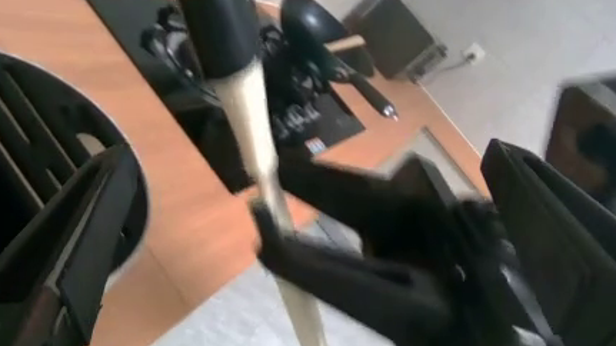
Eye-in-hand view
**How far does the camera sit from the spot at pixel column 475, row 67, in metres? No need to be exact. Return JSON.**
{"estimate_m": 1.95}

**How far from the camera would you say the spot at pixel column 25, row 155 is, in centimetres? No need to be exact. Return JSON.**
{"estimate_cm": 21}

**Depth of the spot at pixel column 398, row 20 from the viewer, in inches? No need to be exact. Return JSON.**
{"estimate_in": 71}

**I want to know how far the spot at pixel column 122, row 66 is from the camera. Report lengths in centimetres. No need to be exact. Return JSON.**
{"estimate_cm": 67}

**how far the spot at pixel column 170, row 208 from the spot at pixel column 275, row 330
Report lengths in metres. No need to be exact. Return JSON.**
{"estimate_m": 1.37}

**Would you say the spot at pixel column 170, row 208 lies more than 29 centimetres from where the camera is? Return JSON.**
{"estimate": true}

